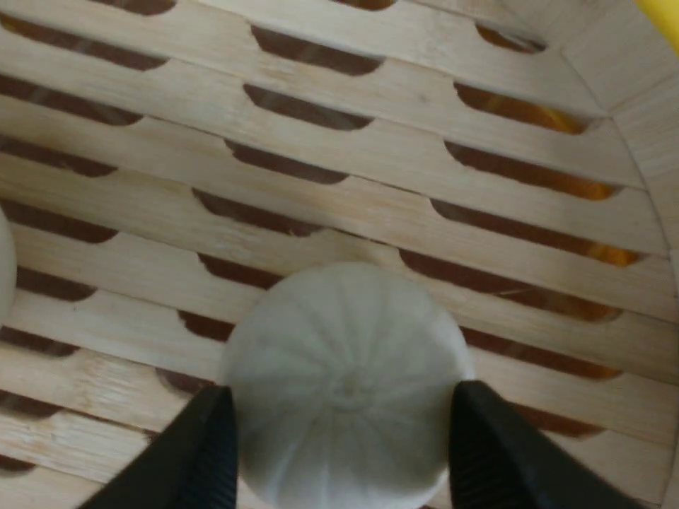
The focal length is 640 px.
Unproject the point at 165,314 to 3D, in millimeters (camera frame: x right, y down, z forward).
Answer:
(-40, 14, 145)

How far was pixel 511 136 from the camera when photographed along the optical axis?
151 mm

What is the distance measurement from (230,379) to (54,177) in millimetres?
68

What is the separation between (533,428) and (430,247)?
0.060m

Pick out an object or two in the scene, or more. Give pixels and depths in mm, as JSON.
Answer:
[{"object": "pleated bun", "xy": [346, 367], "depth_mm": 111}]

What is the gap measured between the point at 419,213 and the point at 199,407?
71 millimetres

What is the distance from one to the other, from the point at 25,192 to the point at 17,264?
0.017 metres

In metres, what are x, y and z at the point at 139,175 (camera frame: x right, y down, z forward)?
(-0.046, -0.018, 0.146)

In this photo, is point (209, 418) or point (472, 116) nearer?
point (209, 418)

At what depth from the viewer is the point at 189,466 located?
3.41 inches

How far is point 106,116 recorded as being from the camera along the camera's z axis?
14.6 cm

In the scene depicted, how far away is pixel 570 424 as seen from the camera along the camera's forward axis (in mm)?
148

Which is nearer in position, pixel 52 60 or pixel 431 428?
pixel 431 428

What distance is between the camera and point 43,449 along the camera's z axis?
0.145m

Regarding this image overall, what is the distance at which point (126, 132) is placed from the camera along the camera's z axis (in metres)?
0.146

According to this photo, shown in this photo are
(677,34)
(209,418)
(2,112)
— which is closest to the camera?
(209,418)

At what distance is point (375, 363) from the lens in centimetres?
11.2

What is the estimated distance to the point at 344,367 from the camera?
11.1 centimetres
